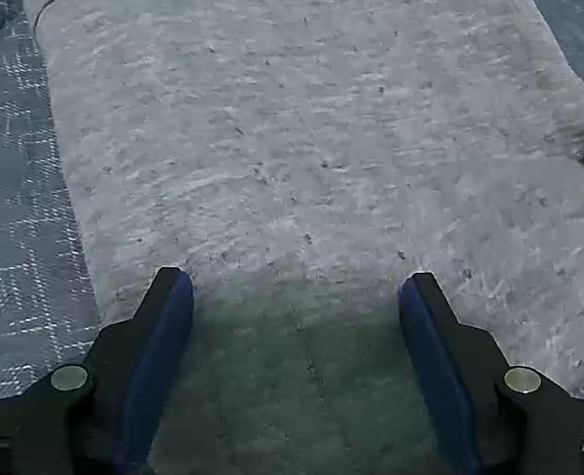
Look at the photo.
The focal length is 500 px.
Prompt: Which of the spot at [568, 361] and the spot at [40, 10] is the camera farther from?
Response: the spot at [40, 10]

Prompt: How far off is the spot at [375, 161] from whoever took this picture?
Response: about 16.0 cm

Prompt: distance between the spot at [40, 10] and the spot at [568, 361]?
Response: about 22.2 cm

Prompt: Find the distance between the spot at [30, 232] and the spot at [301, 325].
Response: about 10.0 cm

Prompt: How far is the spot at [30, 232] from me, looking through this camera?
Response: about 15.8 cm

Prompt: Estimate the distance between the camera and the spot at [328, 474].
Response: about 11.5 cm

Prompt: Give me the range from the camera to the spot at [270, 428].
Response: about 11.8 cm

